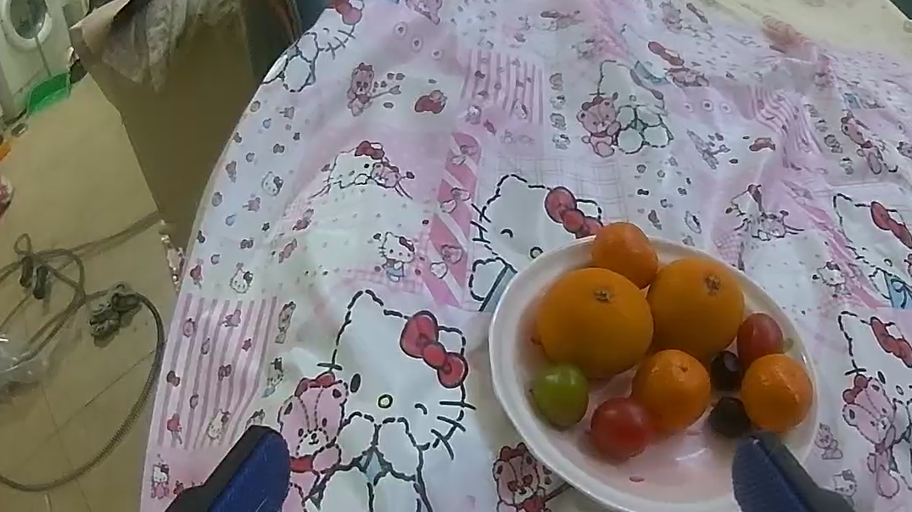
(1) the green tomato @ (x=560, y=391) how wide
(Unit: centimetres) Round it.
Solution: Roughly 3 centimetres
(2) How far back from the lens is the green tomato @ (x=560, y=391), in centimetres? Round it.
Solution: Roughly 26 centimetres
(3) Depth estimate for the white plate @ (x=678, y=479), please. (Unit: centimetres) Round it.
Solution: Roughly 25 centimetres
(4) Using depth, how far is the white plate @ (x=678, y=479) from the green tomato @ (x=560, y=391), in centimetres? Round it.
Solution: Roughly 8 centimetres
